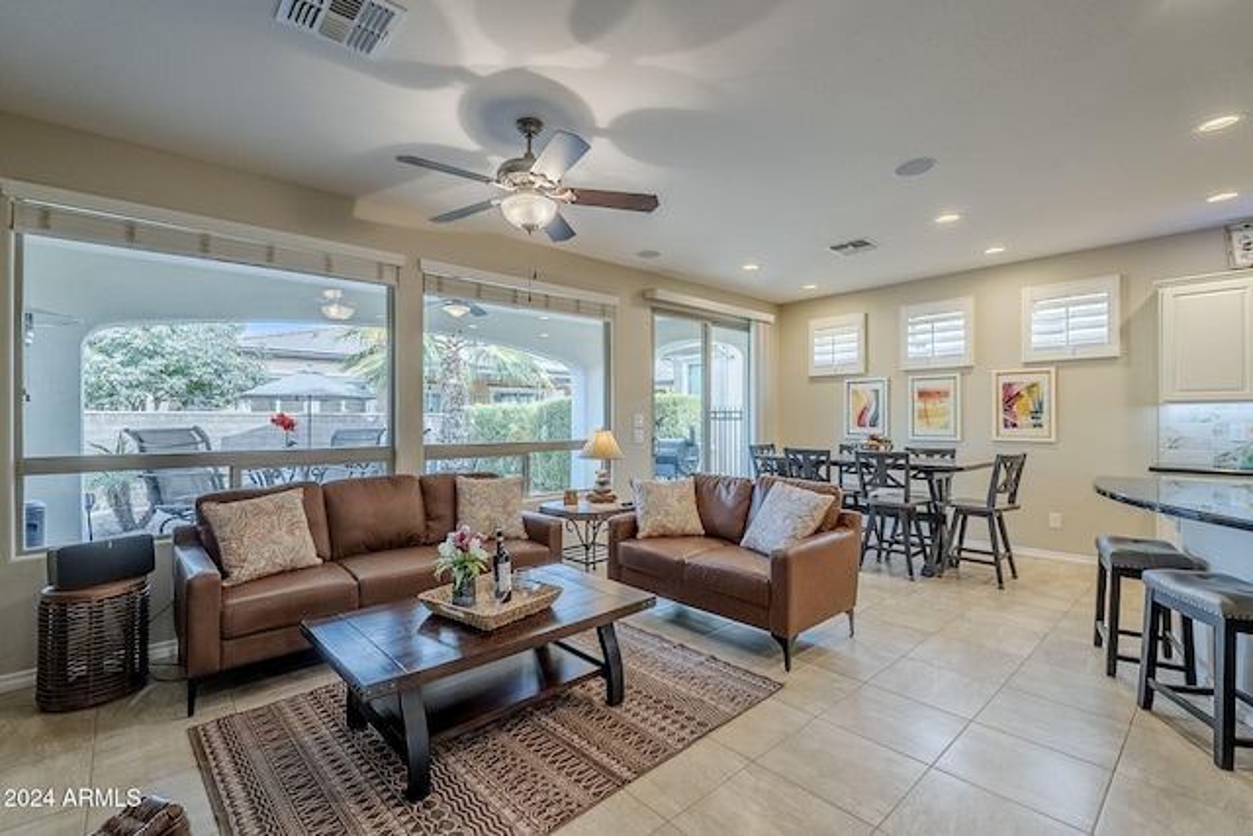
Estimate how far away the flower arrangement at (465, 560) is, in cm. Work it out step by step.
Edges: (460, 525), (460, 587)
Physical span ≈ 25.9 cm
Span in the image = 587 − 525 = 62 px
Focal length ≈ 560 px
Depth = focal length × physical span / span in the image = 560 × 25.9 / 62 = 233.9 cm
